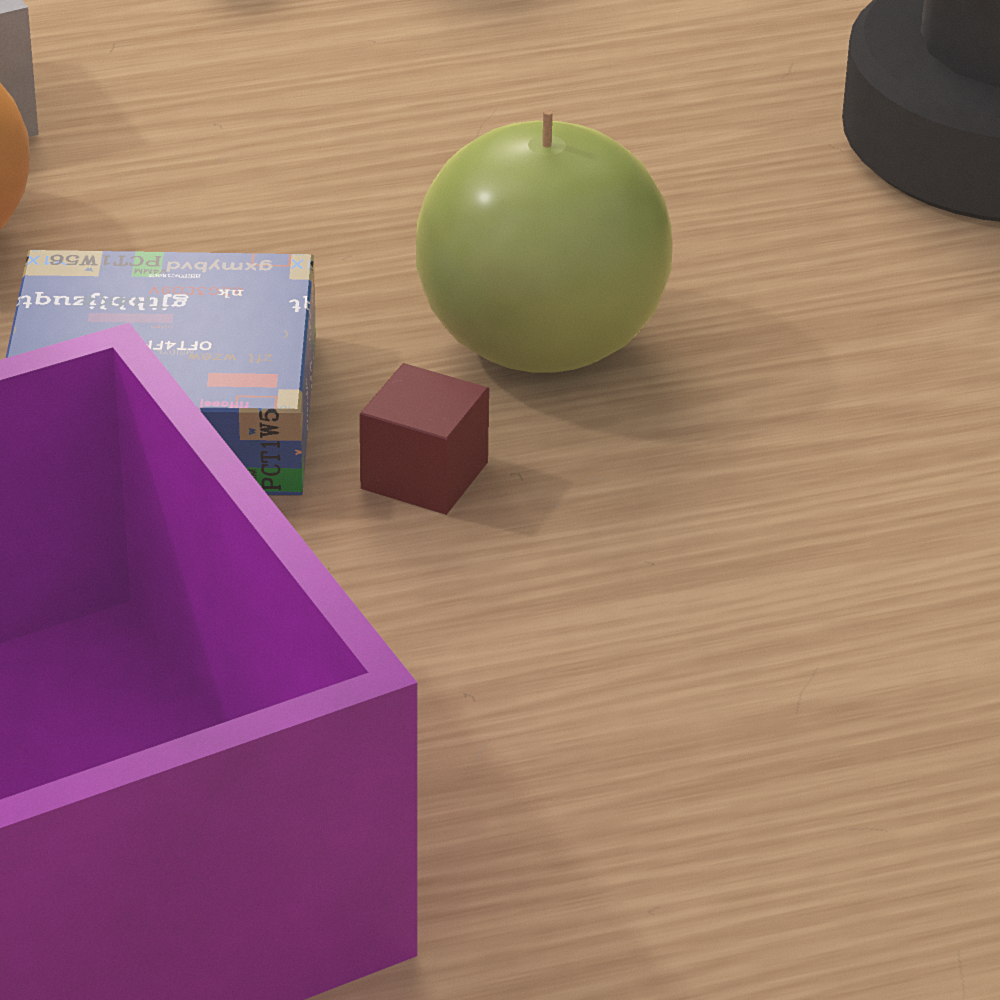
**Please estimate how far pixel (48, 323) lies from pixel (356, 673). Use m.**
about 0.219 m

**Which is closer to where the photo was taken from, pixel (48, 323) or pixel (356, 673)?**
pixel (356, 673)

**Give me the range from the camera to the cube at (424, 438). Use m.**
about 0.833 m

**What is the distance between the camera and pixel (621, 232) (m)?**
about 0.859 m

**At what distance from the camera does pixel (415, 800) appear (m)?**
about 0.692 m

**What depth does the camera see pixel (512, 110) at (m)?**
about 1.005 m

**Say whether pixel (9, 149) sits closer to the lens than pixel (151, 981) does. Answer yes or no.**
no

